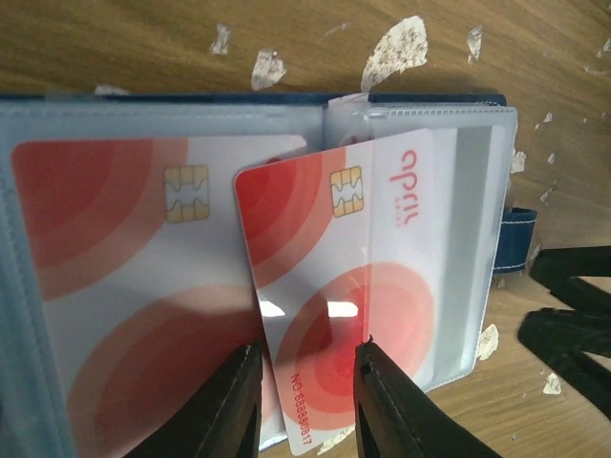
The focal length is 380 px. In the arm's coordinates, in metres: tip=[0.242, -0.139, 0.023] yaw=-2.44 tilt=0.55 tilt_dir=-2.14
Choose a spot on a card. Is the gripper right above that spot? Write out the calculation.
Card: pixel (338, 221)
Spot straight below the gripper: (301, 361)
Error right in the picture: about 0.010 m
Error up in the picture: about 0.036 m
Picture right, in the arm's axes = (cos(yaw), sin(yaw)) = (cos(-2.44), sin(-2.44)) = (-0.764, -0.645)
Picture up, in the arm's axes = (-sin(yaw), cos(yaw)) = (0.645, -0.764)
Move = error right * picture right + error up * picture up = 0.010 * (-0.764, -0.645) + 0.036 * (0.645, -0.764) = (0.016, -0.034) m
New position = tip + move = (0.242, -0.139) + (0.016, -0.034) = (0.258, -0.173) m
Distance to move = sqrt(0.016^2 + (-0.034)^2) = 0.038 m
Lined up (within 0.02 m)? 0.038 >= 0.02, so no
